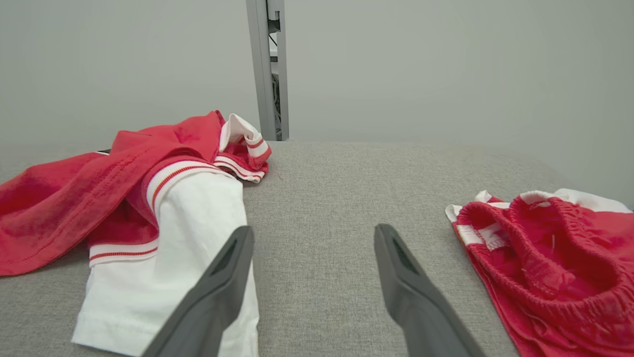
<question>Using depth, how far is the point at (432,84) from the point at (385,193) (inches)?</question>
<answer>Best guess: 17.6 inches.</answer>
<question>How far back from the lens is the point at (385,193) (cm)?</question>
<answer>Somewhere near 29.9 centimetres.</answer>
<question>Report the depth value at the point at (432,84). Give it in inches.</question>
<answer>Around 25.6 inches.</answer>
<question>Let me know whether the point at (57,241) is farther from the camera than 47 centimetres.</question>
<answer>No</answer>
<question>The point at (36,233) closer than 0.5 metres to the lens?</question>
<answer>Yes</answer>
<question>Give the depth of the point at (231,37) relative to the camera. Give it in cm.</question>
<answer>59.1 centimetres or so.</answer>
